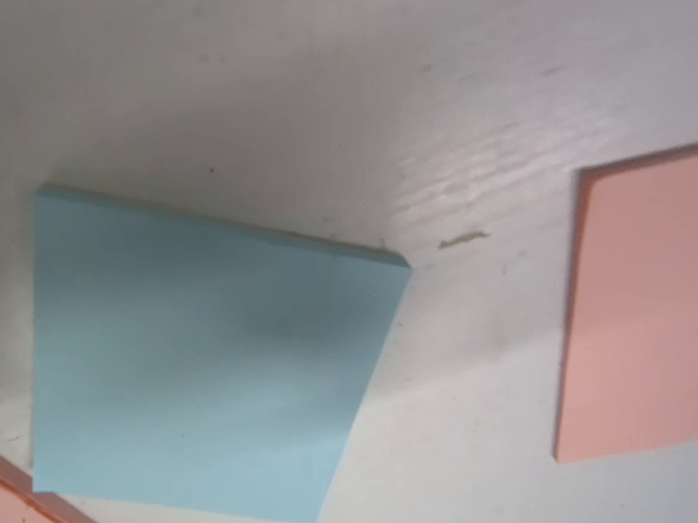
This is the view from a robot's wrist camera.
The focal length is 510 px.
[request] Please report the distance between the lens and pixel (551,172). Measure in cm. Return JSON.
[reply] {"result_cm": 11.2}
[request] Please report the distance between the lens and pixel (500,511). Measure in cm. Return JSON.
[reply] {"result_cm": 15.5}
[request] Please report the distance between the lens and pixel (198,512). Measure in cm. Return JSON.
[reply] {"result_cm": 13.5}
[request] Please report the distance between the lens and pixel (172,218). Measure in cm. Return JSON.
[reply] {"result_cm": 9.8}
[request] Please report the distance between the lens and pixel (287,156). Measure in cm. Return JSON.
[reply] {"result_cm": 9.9}
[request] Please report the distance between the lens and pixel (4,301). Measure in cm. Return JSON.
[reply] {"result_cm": 9.9}
